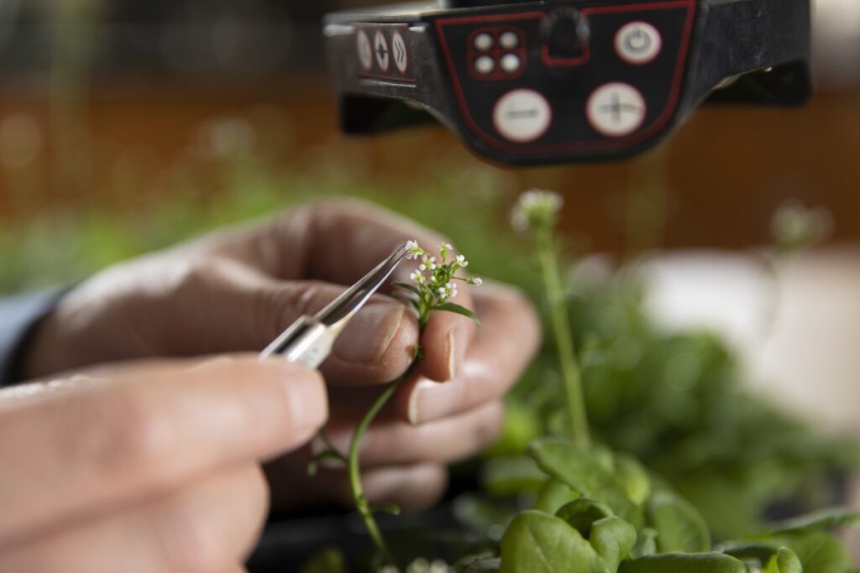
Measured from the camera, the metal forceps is 13 inches away.
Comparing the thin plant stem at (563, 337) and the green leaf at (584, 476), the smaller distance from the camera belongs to the green leaf.
